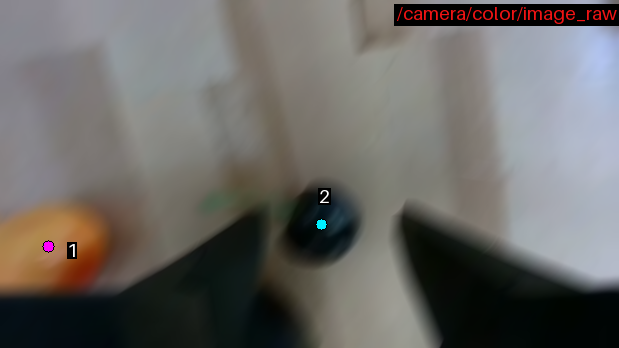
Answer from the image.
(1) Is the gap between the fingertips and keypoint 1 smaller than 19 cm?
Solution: yep
